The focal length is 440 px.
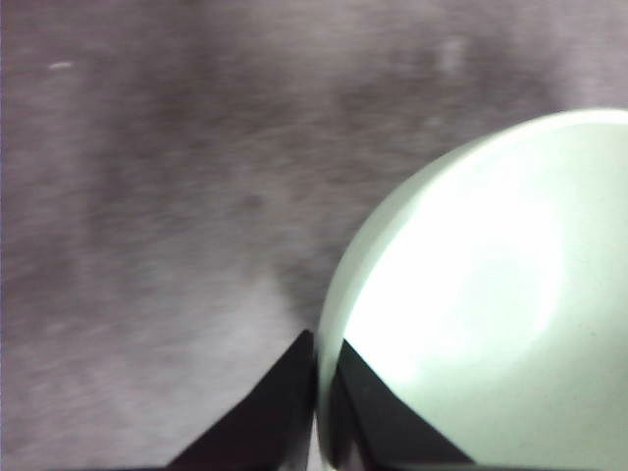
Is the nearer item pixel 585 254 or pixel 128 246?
pixel 128 246

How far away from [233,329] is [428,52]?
116mm

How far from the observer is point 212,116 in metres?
0.136

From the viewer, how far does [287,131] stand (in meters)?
0.144

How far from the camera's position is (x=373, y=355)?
0.481 feet

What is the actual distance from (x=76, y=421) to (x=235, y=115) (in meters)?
0.107

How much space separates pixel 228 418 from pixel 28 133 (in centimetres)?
9.6

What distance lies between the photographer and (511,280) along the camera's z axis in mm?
170

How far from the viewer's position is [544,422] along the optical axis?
164 millimetres

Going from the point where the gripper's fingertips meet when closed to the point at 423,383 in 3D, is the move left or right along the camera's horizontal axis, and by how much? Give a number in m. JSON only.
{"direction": "right", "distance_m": 0.036}

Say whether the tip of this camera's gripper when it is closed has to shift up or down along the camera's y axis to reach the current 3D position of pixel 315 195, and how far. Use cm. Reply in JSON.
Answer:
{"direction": "up", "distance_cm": 4.3}

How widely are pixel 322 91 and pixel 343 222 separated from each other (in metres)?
0.044

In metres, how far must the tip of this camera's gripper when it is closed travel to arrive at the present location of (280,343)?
0.038

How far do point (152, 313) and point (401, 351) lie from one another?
0.278 feet

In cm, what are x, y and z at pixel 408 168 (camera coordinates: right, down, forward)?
(3.1, -2.4, 16.1)

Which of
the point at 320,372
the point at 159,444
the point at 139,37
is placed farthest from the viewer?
the point at 159,444

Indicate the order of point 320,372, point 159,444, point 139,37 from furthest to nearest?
1. point 159,444
2. point 139,37
3. point 320,372

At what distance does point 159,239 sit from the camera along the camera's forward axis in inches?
5.40

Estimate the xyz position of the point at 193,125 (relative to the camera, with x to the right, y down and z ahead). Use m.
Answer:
(-0.038, -0.033, 0.135)

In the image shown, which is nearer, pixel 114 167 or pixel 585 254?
pixel 114 167

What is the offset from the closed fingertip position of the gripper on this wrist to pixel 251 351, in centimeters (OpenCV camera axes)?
(-2.5, 1.0, 3.0)

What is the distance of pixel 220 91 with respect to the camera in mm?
135

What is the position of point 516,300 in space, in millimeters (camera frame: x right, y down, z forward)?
(75, 25, 173)

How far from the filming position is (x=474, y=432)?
16.3 cm

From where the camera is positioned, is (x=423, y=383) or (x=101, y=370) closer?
(x=101, y=370)

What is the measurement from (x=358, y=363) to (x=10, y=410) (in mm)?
108

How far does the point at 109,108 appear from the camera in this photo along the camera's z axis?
0.126 m
